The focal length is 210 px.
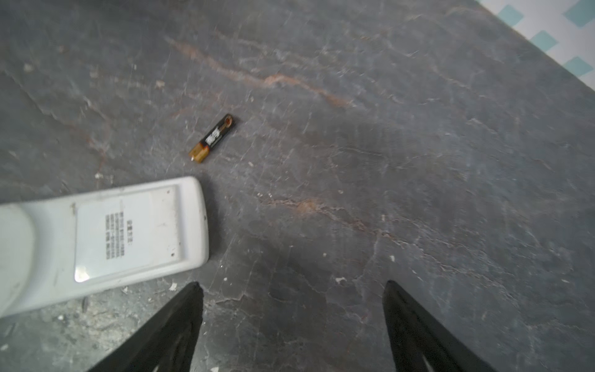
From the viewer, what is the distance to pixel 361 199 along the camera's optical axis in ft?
0.575

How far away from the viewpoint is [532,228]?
0.656 ft

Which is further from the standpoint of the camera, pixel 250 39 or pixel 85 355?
pixel 250 39

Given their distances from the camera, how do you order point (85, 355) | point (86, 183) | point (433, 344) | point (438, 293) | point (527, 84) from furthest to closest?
1. point (527, 84)
2. point (438, 293)
3. point (86, 183)
4. point (85, 355)
5. point (433, 344)

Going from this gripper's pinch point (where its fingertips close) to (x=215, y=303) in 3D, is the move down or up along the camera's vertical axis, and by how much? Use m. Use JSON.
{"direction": "down", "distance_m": 0.027}

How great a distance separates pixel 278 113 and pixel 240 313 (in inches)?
5.72

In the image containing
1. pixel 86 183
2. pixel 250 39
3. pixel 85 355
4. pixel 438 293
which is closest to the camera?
pixel 85 355

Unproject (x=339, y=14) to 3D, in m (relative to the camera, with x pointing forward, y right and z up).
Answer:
(0.233, 0.053, 0.171)

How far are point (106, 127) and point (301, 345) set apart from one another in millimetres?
199

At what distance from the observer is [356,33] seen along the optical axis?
229 mm

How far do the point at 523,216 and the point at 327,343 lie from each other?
22.1cm

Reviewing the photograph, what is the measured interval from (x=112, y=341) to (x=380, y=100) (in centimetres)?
26.6

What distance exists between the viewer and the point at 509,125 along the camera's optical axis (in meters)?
0.234

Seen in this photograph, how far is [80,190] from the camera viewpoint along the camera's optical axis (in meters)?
0.140

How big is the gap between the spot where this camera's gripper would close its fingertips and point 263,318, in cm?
6.1

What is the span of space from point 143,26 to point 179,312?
218mm

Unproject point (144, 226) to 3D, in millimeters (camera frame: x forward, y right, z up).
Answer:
(128, -91, -28)

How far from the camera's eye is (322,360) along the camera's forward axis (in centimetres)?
13.8

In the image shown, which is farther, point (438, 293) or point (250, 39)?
point (250, 39)

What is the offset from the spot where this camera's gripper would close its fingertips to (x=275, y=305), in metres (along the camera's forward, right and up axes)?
(0.048, -0.010, -0.031)

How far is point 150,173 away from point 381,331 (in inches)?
7.78

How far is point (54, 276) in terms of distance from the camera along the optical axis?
114 mm

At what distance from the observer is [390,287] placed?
9.1 centimetres

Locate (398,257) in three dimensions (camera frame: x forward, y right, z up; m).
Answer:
(0.167, 0.085, -0.060)

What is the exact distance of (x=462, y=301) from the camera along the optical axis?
0.549 ft

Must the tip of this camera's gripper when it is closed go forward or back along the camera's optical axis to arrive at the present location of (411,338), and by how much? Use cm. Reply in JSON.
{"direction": "back", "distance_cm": 2.2}

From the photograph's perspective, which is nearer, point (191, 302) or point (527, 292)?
point (191, 302)
